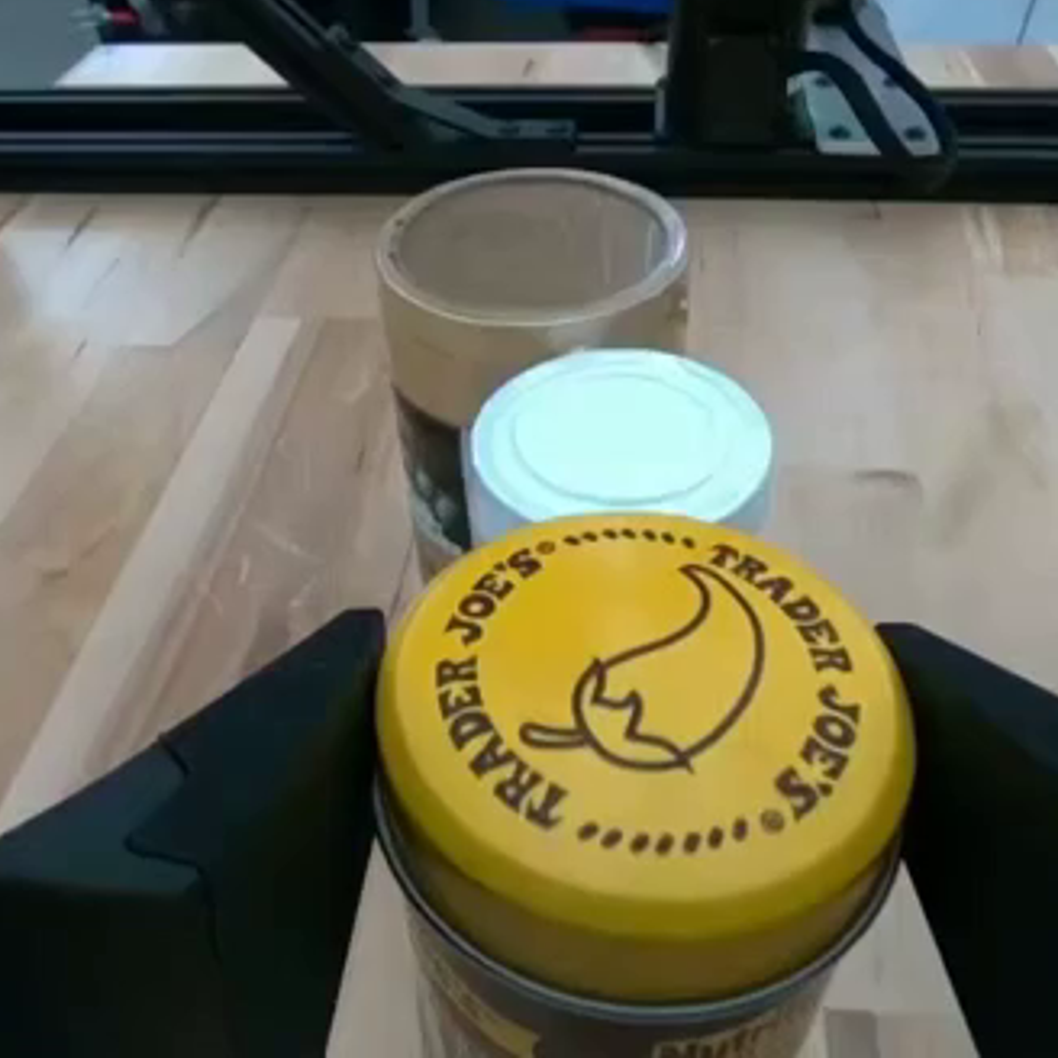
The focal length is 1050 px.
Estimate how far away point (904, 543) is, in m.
0.29
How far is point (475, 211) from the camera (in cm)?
20.4
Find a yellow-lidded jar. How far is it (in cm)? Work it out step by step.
Position in the image: (643, 720)
Edges: (379, 710), (901, 814)
Size in pixels = √((901 - 379)² + (814 - 710)²) = 532 px
Actual size ≈ 4.4 cm
Distance = focal length · actual size / size in pixels = 1050 · 4.4 / 532 = 8.7 cm
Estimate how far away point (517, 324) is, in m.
0.17
